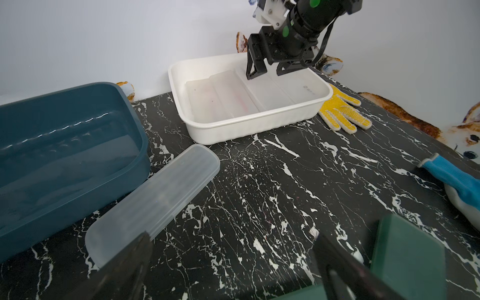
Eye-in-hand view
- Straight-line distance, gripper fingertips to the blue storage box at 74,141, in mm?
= 409
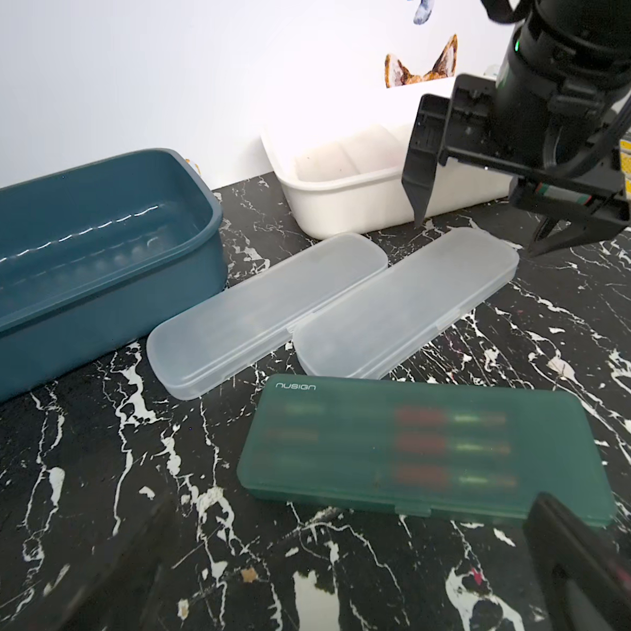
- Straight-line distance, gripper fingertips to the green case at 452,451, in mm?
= 121
